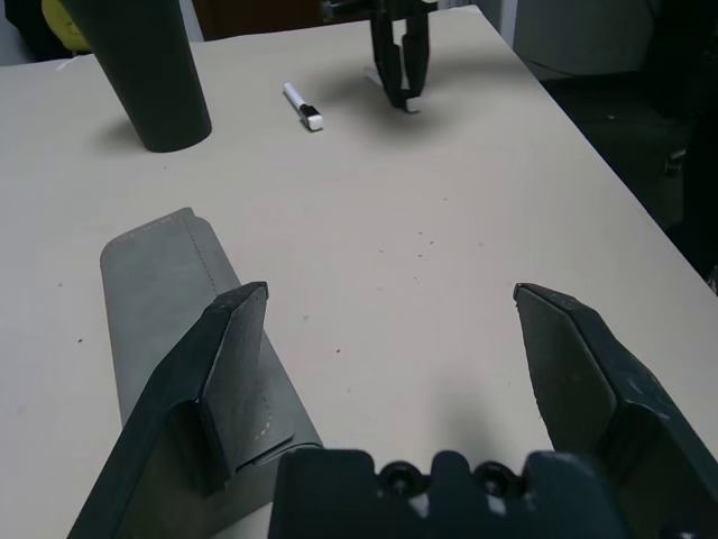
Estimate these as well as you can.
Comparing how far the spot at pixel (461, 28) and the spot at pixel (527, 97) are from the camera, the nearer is the spot at pixel (527, 97).
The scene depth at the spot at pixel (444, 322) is 19.7 centimeters.
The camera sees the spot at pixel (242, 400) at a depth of 10.4 centimeters.
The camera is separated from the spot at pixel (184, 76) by 34.6 centimeters.
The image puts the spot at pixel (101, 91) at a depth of 52.3 centimeters.
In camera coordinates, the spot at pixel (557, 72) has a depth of 218.5 centimeters.
